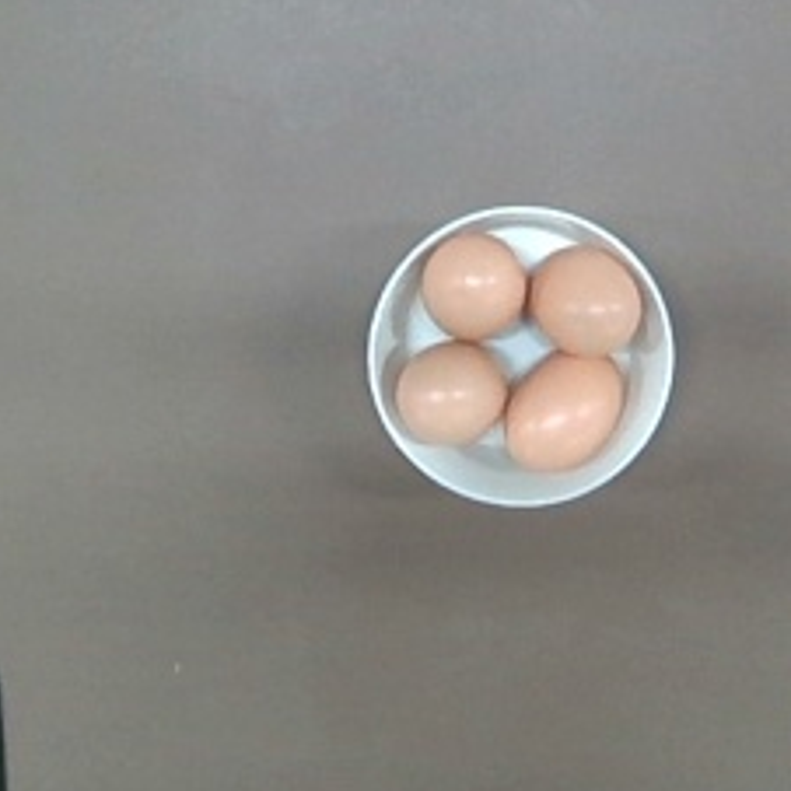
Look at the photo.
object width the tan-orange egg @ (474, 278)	4.1 centimetres.
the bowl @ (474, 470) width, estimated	12.1 centimetres.
